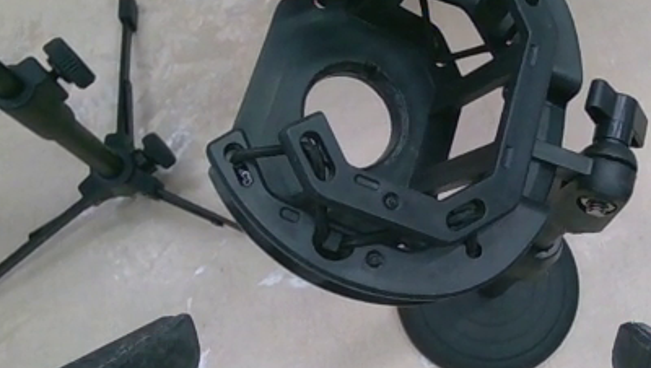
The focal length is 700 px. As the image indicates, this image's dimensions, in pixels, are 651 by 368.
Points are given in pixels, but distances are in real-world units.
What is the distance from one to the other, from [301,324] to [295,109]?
0.238m

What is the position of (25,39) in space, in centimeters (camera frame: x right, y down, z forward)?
(-18.5, -9.0, 47.9)

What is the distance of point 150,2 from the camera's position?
1.576ft

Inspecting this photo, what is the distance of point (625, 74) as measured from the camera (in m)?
0.443

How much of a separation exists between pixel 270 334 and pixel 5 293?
0.155 metres

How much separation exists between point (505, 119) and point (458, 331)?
0.252m

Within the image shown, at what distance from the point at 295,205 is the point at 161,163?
26.2cm

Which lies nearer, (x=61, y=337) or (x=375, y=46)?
(x=375, y=46)

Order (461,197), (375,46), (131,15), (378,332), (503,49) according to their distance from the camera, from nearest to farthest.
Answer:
(461,197)
(503,49)
(375,46)
(378,332)
(131,15)

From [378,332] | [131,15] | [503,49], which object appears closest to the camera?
[503,49]

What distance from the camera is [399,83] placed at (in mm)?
219

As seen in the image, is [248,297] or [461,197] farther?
[248,297]

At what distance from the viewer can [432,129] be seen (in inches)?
8.63

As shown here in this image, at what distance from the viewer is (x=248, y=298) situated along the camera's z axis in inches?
16.74

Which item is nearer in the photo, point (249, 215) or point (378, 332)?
point (249, 215)

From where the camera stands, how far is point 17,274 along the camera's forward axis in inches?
17.33

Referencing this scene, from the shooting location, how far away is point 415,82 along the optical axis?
22.0cm

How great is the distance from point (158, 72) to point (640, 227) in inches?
12.56

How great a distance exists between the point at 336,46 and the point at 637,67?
309mm

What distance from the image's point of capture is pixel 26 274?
440 millimetres

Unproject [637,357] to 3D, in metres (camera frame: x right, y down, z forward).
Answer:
(0.058, 0.032, 0.122)

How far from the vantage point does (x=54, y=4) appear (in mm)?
484

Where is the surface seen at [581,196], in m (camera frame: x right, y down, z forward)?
(0.069, 0.003, 0.181)
